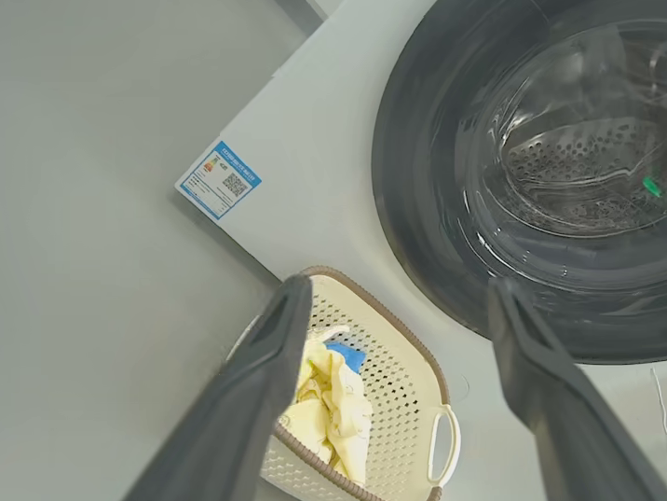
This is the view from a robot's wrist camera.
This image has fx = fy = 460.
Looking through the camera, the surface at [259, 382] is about 0.085 meters away.
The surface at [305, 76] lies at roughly 0.464 meters from the camera.
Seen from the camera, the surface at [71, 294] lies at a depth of 0.511 meters.
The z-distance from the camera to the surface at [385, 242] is 0.564 meters.
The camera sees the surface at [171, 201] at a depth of 0.642 meters.
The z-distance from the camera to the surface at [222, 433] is 0.076 meters.
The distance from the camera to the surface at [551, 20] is 0.353 meters.
